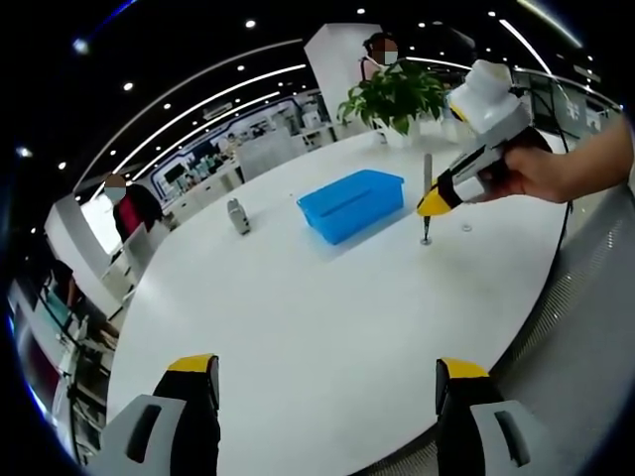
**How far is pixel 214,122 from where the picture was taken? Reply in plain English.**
Relative to the camera, pixel 214,122 sits at a depth of 368.0 centimeters.

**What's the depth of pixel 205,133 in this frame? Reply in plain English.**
Looking through the camera, pixel 205,133 is about 372.4 centimeters away.

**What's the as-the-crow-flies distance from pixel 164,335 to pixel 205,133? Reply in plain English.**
The 3D distance between pixel 164,335 and pixel 205,133 comes to 531.1 centimeters.

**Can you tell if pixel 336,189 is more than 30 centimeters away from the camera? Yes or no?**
yes

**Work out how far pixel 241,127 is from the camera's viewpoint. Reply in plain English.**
The camera's distance to pixel 241,127 comes out to 401.4 centimeters.

